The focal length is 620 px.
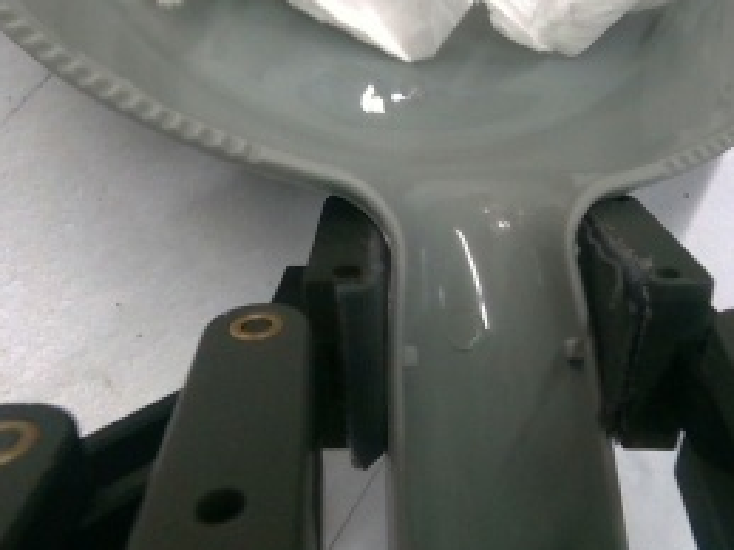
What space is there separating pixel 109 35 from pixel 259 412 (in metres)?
0.074

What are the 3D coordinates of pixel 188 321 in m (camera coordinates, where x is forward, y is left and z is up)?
(0.115, 0.032, -0.009)

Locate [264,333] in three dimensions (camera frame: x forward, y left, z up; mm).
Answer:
(80, 13, -7)

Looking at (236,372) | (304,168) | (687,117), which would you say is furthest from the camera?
(687,117)

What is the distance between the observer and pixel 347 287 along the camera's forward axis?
0.079 meters

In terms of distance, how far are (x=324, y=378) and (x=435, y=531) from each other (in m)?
0.025

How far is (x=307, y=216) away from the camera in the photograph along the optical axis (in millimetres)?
116

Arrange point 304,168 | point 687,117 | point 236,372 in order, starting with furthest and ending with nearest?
point 687,117, point 304,168, point 236,372

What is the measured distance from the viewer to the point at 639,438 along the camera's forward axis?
82 mm

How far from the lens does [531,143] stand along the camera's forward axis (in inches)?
4.69

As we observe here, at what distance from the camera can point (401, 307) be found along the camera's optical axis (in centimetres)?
8.9

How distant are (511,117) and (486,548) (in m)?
0.081

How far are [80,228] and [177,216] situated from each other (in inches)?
0.64

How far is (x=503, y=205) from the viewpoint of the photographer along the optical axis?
3.92 inches

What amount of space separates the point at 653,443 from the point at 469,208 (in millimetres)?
45

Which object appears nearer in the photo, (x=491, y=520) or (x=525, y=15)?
(x=491, y=520)

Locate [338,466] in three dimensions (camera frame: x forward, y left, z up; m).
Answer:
(0.112, 0.005, -0.035)

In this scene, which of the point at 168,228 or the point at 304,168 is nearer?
the point at 304,168

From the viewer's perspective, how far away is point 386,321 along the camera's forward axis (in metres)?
0.085

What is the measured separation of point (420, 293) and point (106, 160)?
2.60 inches

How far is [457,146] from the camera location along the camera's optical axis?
11.7cm

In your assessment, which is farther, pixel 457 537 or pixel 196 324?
pixel 196 324

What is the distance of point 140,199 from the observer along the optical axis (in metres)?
0.119
